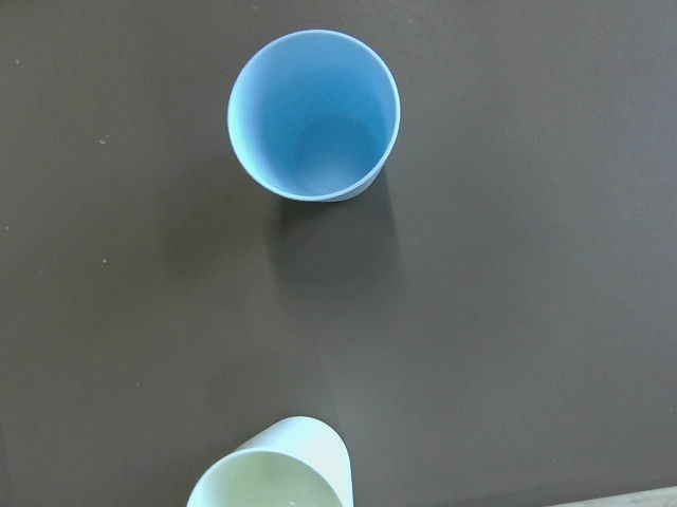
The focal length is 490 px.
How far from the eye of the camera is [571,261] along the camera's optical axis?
279mm

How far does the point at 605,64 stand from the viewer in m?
0.281

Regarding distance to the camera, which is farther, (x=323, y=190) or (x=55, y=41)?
(x=55, y=41)

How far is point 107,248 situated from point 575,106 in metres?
0.298

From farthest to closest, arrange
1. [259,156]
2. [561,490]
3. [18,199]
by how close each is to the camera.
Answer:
[18,199] → [561,490] → [259,156]

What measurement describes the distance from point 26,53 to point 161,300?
19.1 centimetres

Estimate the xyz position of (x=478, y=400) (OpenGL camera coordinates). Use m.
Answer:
(0.080, -0.086, -0.283)

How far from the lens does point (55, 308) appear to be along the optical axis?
0.316 metres

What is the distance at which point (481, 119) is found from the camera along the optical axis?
288 mm

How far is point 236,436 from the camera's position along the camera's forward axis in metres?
0.299

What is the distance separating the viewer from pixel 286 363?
29.7cm

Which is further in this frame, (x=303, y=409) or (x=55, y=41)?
(x=55, y=41)

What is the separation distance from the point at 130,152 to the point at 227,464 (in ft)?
0.656

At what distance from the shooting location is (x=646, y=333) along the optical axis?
0.896 feet

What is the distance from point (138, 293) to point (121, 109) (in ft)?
0.391

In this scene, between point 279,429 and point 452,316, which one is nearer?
point 279,429

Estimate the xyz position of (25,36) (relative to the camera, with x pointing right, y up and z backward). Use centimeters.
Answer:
(-21.0, 14.4, -32.5)

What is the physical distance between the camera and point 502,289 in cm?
28.3

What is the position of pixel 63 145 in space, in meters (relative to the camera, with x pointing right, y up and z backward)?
(-0.180, 0.070, -0.319)

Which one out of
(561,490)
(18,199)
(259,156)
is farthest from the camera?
(18,199)

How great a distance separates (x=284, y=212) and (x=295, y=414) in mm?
123

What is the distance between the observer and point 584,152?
11.05 inches

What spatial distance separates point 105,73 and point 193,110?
0.216 ft
